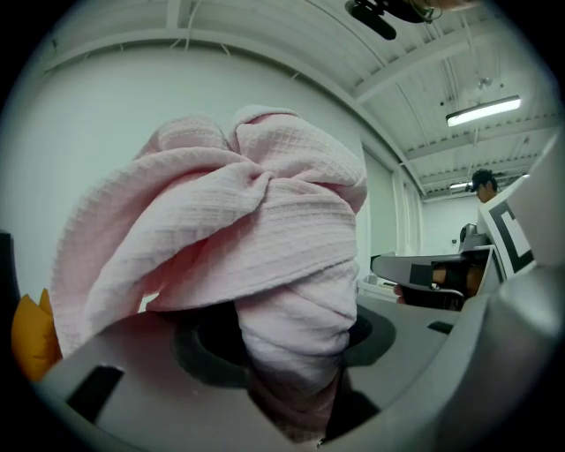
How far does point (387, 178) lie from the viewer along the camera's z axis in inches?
83.69

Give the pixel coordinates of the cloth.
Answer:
(257,237)

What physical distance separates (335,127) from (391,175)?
2155 mm

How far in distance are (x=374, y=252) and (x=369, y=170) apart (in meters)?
1.18

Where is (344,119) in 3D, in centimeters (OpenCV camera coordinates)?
(69.9, -120.8, 121.4)

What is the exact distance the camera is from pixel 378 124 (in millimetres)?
1305

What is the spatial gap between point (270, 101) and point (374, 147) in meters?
1.76

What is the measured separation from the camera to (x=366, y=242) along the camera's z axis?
3.787ft

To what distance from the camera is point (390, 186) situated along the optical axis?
215.6cm

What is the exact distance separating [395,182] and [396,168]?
29.9cm

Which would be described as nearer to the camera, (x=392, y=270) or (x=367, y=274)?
(x=392, y=270)

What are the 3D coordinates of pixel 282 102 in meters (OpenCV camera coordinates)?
(-0.012, -0.922, 0.798)

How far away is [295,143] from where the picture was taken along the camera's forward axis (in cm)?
7.8

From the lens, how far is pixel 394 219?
2094 millimetres

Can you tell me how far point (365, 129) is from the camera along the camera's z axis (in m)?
1.46

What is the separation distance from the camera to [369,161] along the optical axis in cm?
173.9
